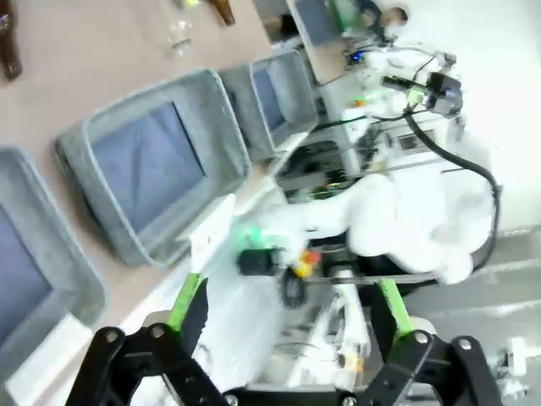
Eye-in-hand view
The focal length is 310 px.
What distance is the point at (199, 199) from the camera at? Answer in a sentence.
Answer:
Relative to the camera, the point at (199, 199) sits at a depth of 55.3 cm.
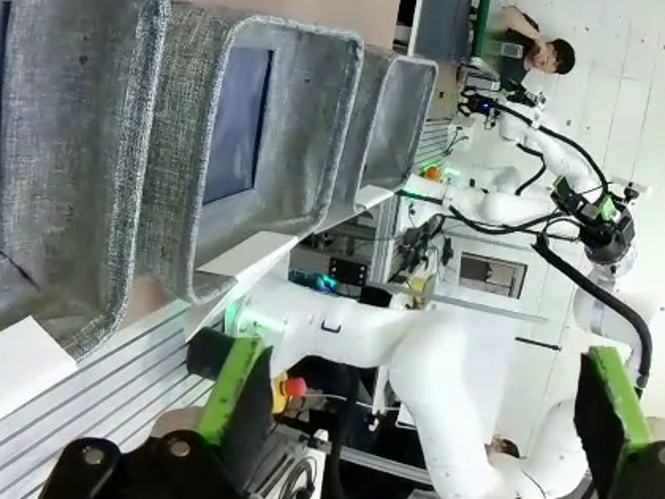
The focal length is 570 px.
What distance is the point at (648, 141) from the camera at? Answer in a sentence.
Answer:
Relative to the camera, the point at (648, 141) sits at a depth of 316.3 cm.
